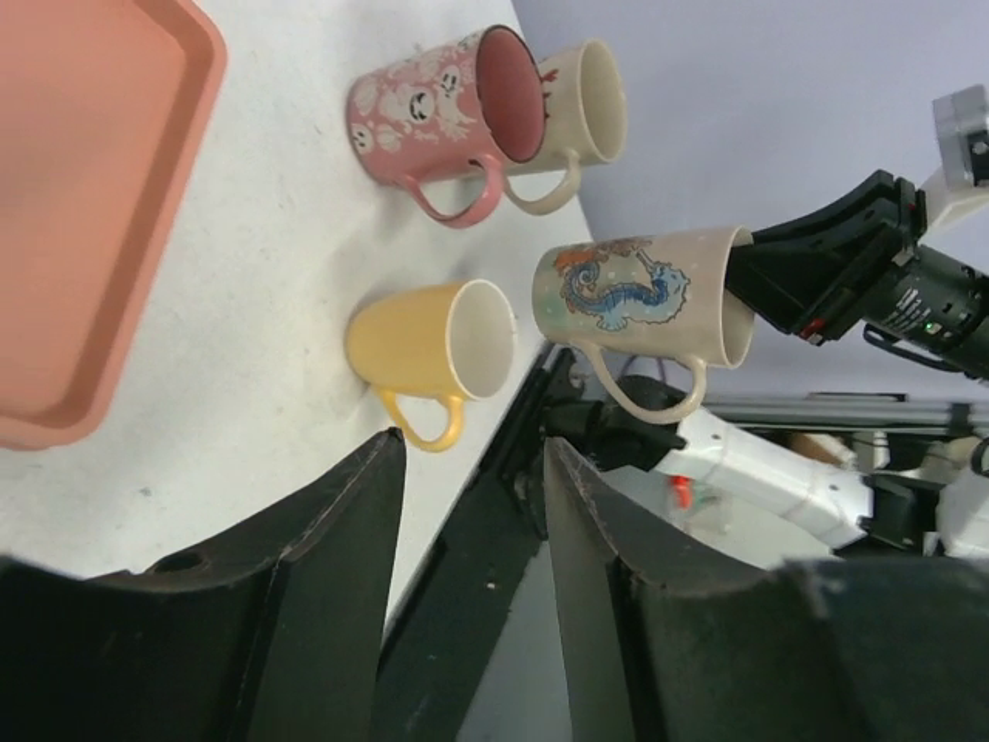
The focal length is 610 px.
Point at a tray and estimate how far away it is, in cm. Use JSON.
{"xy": [108, 81], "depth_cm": 28.9}
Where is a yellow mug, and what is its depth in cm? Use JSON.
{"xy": [438, 343], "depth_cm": 37.2}
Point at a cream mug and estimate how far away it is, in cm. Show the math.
Position in the image: (634, 294)
Edges: (555, 341), (755, 318)
Size in the image = sqrt((755 - 555)^2 + (341 - 318)^2) = 201 px
Real size: about 14.1 cm
Distance from the camera = focal length * real size / size in the image = 610 * 14.1 / 201 = 42.8 cm
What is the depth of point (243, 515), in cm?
36.7
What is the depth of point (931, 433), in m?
0.75
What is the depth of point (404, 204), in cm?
48.4
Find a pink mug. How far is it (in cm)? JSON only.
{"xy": [455, 108], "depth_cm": 37.8}
